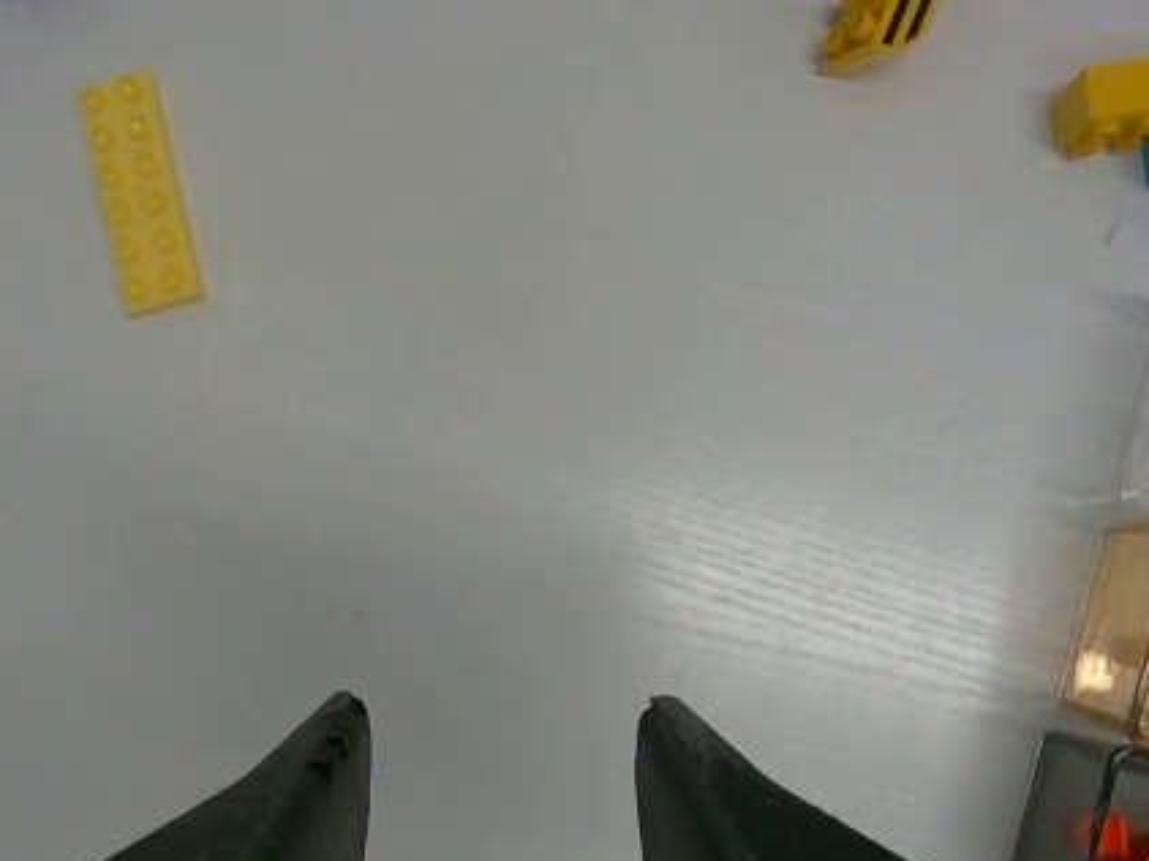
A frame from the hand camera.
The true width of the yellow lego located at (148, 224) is 0.03 m.
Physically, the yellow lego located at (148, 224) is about 0.10 m in length.
